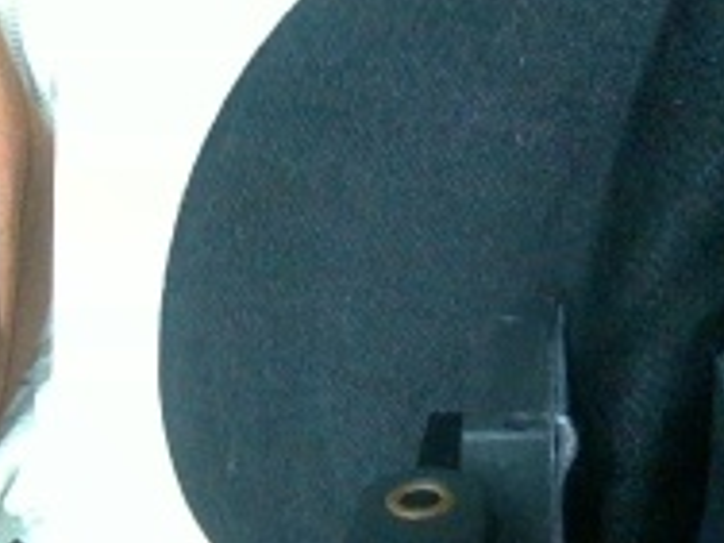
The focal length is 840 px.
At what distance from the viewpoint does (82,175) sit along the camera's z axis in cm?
36.6

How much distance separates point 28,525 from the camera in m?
0.453

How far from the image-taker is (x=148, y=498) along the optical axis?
36.7 cm

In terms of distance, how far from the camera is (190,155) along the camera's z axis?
0.357 meters

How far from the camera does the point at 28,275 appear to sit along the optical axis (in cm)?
41.7

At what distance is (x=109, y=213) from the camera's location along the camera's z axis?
364 mm

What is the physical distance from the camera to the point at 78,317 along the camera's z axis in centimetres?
36.8

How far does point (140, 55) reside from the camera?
14.18 inches

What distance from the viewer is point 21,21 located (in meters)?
0.407
